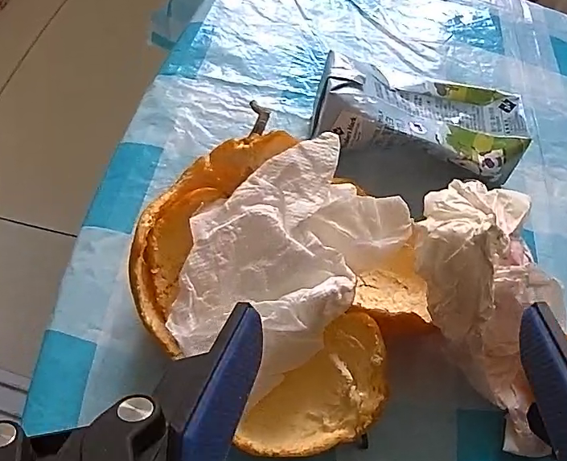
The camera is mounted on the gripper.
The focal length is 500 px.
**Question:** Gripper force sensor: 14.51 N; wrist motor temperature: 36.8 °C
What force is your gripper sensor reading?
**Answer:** My gripper force sensor reads 14.51 N.

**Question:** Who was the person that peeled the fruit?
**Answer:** Can't tell from the photo.

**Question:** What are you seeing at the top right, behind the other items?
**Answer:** It is a crushed carton with green and white printing on it.

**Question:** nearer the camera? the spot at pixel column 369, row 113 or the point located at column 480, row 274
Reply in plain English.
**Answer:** Of the spot at pixel column 369, row 113 and the point located at column 480, row 274, nearest the camera position is the point located at column 480, row 274.

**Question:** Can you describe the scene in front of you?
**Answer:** I see orange fruit peel and crumpled white tissues lying on a shiny blue and white checked cover, with a printed carton behind them. Pale floor tiles show on the left, and my dark gripper fingers reach in from the bottom and right edges.

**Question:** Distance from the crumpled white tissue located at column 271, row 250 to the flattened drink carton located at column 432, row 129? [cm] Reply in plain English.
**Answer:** Measured point to point, the flattened drink carton located at column 432, row 129 and the crumpled white tissue located at column 271, row 250 are 12.7 cm apart.

